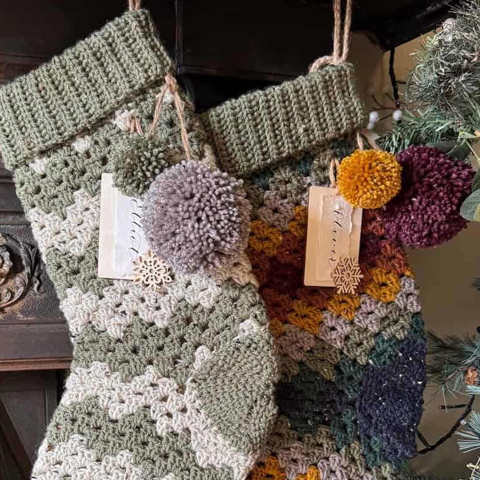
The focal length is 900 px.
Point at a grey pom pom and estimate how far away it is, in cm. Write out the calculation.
Location: (196, 218)
Edges: (169, 168), (223, 266)
Apparent size = √((223 - 169)² + (266 - 168)²) = 112 px
Actual size ≈ 8.8 cm
Distance = focal length · actual size / apparent size = 900 · 8.8 / 112 = 70.7 cm
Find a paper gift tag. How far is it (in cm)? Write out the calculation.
Location: (119, 232)
Edges: (110, 173), (121, 279)
Apparent size = √((121 - 110)² + (279 - 173)²) = 107 px
Actual size ≈ 8.9 cm
Distance = focal length · actual size / apparent size = 900 · 8.9 / 107 = 74.9 cm
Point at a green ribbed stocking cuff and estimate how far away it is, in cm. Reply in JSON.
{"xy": [77, 87], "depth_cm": 73.7}
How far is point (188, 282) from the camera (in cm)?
75.3
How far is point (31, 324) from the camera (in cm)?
83.2
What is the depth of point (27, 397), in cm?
93.1
